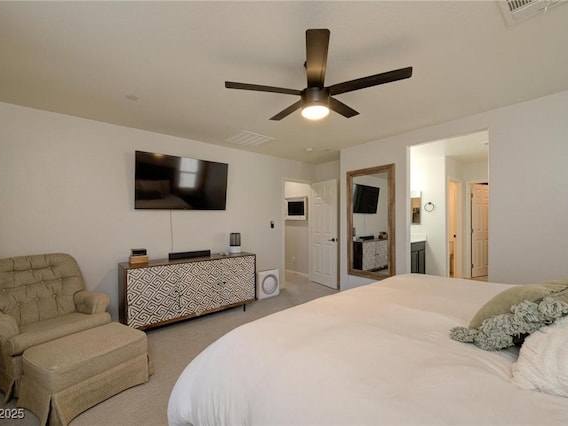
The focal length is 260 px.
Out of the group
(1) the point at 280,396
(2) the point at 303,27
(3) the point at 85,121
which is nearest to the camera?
(1) the point at 280,396

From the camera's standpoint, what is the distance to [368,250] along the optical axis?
13.7 feet

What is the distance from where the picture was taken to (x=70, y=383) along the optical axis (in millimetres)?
1728

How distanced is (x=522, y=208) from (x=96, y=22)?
3941 mm

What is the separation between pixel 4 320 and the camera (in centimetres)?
194

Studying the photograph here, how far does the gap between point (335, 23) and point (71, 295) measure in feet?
10.7

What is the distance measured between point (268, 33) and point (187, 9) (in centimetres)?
48

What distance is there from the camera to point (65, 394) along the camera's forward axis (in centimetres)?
170

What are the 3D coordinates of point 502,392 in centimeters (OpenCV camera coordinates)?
(66, 54, 78)

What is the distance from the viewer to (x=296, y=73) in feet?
6.94

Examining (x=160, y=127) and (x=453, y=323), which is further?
(x=160, y=127)

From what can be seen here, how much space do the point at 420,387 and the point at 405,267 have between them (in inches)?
124

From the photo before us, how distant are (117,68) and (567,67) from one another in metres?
3.57

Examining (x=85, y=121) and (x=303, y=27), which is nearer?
(x=303, y=27)

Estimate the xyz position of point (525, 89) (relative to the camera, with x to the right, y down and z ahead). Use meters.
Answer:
(2.24, -1.15, 2.40)

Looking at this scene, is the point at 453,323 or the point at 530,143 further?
the point at 530,143

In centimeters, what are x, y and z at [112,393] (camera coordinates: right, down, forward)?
(-125, 132, 193)

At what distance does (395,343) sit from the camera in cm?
110

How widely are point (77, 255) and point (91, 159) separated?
3.72ft

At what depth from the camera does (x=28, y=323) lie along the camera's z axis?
228 cm

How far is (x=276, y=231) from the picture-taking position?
16.5 feet

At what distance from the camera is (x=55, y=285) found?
8.53 ft

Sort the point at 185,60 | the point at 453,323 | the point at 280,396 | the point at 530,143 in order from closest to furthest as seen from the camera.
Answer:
1. the point at 280,396
2. the point at 453,323
3. the point at 185,60
4. the point at 530,143
